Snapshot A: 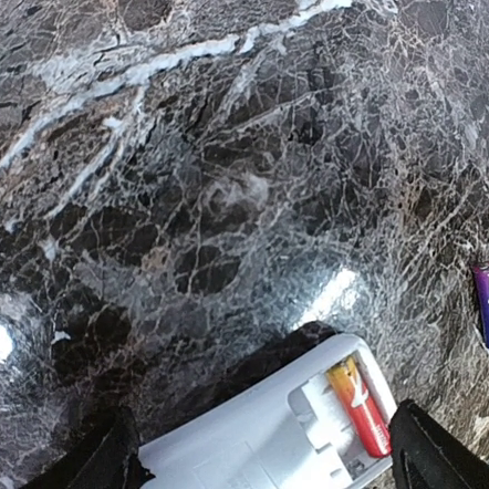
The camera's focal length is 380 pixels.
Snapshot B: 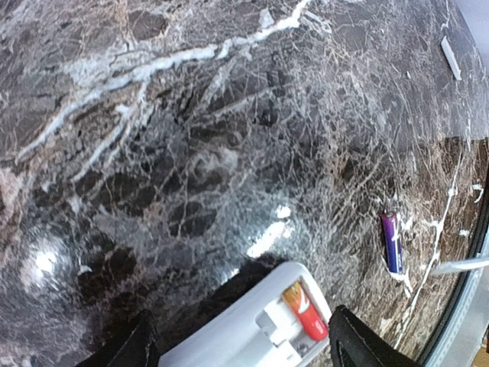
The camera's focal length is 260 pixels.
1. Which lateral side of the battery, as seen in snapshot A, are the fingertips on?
left
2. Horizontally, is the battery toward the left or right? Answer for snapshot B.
right
